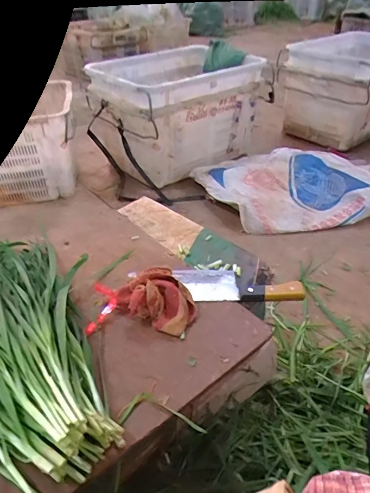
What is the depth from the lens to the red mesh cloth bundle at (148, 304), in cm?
55.5
